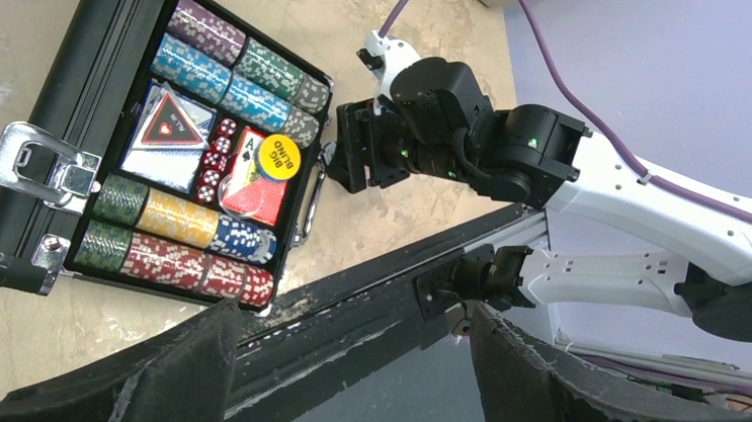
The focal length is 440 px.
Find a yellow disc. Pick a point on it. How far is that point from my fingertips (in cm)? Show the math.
Where the fingertips would meet: pixel (355, 309), depth: about 14.8 cm
Yellow disc: pixel (278, 155), depth: about 47.9 cm
Ahead = object depth - fingertip depth = 47.9 - 14.8 = 33.1 cm
Right of the fingertips: about -10.3 cm
Down from the fingertips: about -11.5 cm
Distance = sqrt(ahead^2 + right^2 + down^2) = sqrt(33.1^2 + (-10.3)^2 + (-11.5)^2) = 36.5 cm
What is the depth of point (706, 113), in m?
0.65
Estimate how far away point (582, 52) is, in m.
0.76
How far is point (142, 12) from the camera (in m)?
0.21
